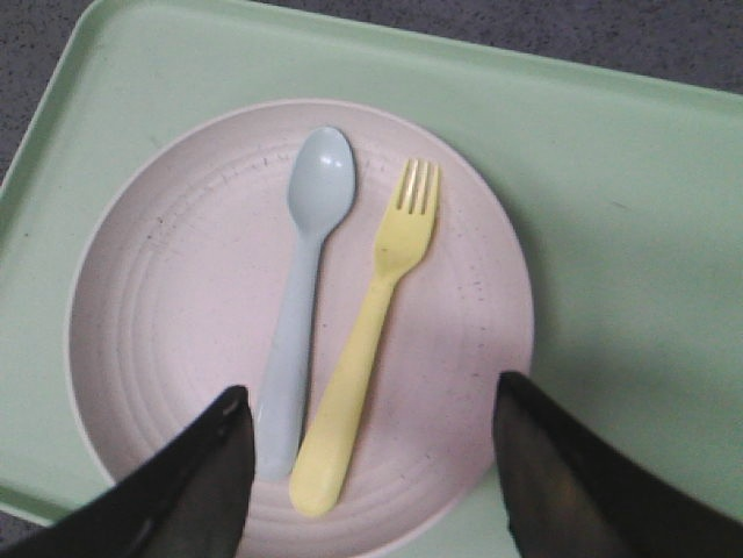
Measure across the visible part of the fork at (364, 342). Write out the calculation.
True size ≈ 16.4 cm
Edge pixels: (304, 514), (429, 162)
Apparent size = √((429 - 304)² + (514 - 162)²) = 374 px
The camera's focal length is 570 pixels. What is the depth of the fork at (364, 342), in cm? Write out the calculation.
Depth = focal length × true size / apparent size = 570 × 16.4 / 374 = 25.0 cm
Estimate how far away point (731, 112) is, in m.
0.27
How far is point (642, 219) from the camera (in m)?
0.27
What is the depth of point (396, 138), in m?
0.27
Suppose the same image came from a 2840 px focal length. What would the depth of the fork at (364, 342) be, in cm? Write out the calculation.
Depth = focal length × true size / apparent size = 2840 × 16.4 / 374 = 124.5 cm
